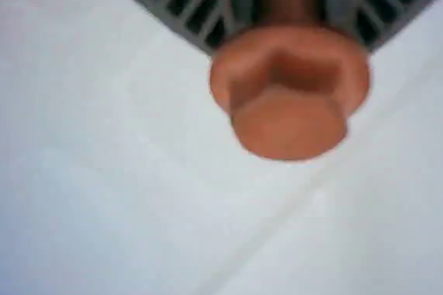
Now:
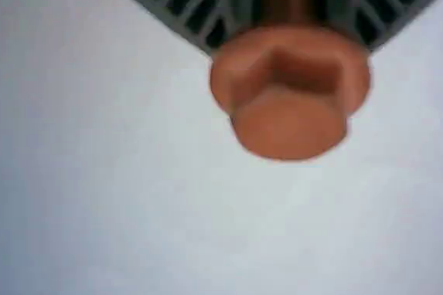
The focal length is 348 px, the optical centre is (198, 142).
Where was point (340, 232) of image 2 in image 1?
[421, 285]
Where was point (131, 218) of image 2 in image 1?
[222, 207]
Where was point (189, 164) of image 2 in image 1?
[305, 172]
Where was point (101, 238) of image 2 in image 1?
[185, 216]
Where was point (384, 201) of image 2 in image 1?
out of view
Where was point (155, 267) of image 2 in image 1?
[227, 262]
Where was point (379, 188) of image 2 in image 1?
out of view
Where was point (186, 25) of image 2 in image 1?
on the gripper
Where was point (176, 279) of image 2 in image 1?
[244, 281]
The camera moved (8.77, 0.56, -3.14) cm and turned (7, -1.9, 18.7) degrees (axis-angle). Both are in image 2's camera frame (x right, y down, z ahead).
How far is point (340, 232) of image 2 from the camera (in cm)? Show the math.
In image 1: (421, 285)
Lens distortion: small
Without the rotation = (421, 285) rotated by (-7, 1.9, -18.7) degrees = (493, 252)
Shift in x = 493 - 340 = 153 px
Pixels from centre = 493 - 198 = 295 px
Depth = (focal length · move right - pixels from centre · move ahead) / shift = (348 · 8.77 - 295 · (-3.14)) / 153 = (3051.96 - (-926.3)) / 153 = 3978.26 / 153 = 26.0 cm
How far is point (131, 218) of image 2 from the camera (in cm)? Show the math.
In image 1: (222, 207)
Lens distortion: small
Without the rotation = (222, 207) rotated by (-7, 1.9, -18.7) degrees = (262, 238)
Shift in x = 262 - 131 = 131 px
Pixels from centre = 262 - 198 = 64 px
Depth = (focal length · move right - pixels from centre · move ahead) / shift = (348 · 8.77 - 64 · (-3.14)) / 131 = (3051.96 - (-200.96)) / 131 = 3252.92 / 131 = 24.8 cm
